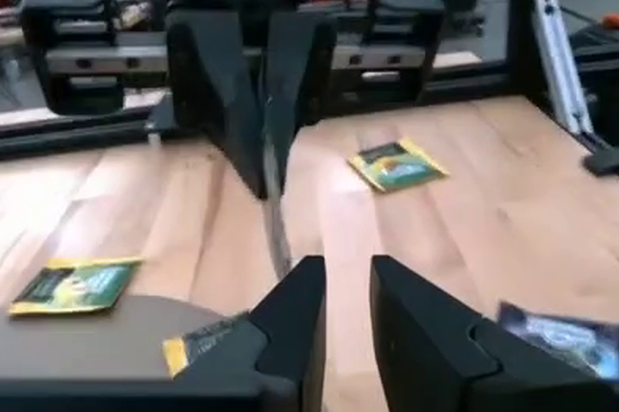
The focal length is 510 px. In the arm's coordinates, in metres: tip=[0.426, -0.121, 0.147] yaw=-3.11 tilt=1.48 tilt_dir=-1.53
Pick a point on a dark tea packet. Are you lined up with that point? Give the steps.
Dark tea packet: at (588, 343)
Where the gripper would land if it went straight down: below the image
Error right in the image: about 0.126 m
Error up in the image: about 0.111 m
Image right, in the arm's axes = (cos(yaw), sin(yaw)) = (cos(-3.11), sin(-3.11)) = (-1.000, -0.032)
Image up, in the arm's axes = (-sin(yaw), cos(yaw)) = (0.032, -1.000)
Move = error right * image right + error up * image up = 0.126 * (-1.000, -0.032) + 0.111 * (0.032, -1.000) = (-0.122, -0.115) m
Target = tip + move = (0.426, -0.121) + (-0.122, -0.115) = (0.304, -0.236) m
Length of the move = sqrt((-0.122)^2 + (-0.115)^2) = 0.168 m
Lined up (within 0.02 m)? 0.168 >= 0.02, so no
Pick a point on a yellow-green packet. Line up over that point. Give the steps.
Yellow-green packet: at (396, 165)
Where the gripper would land if it went straight down: below the image
Error right in the image: about 0.062 m
Error up in the image: about 0.330 m
Image right, in the arm's axes = (cos(yaw), sin(yaw)) = (cos(-3.11), sin(-3.11)) = (-1.000, -0.032)
Image up, in the arm's axes = (-sin(yaw), cos(yaw)) = (0.032, -1.000)
Move = error right * image right + error up * image up = 0.062 * (-1.000, -0.032) + 0.330 * (0.032, -1.000) = (-0.051, -0.332) m
Target = tip + move = (0.426, -0.121) + (-0.051, -0.332) = (0.375, -0.453) m
Length of the move = sqrt((-0.051)^2 + (-0.332)^2) = 0.336 m
Lined up before the move (within 0.02 m)? 0.336 >= 0.02, so no
